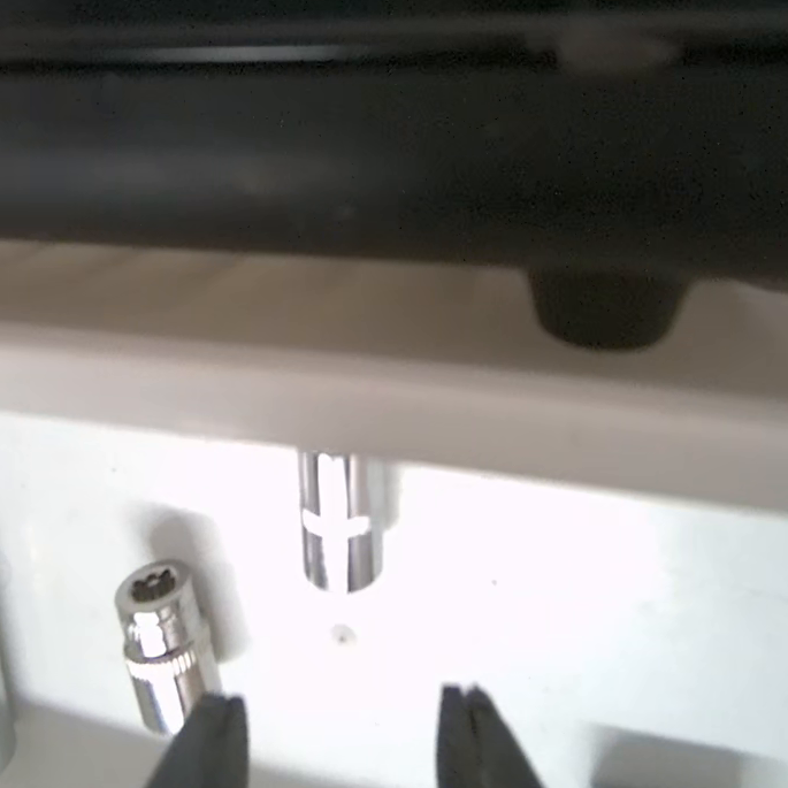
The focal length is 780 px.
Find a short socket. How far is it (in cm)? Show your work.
Location: (158, 599)
Edges: (125, 659), (211, 634)
Apparent span = √((211 - 125)² + (659 - 634)²) = 90 px
Real span ≈ 1.6 cm
Depth = focal length × real span / apparent span = 780 × 1.6 / 90 = 13.9 cm
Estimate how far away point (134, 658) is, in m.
0.140
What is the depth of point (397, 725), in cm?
14.7
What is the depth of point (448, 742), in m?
0.090
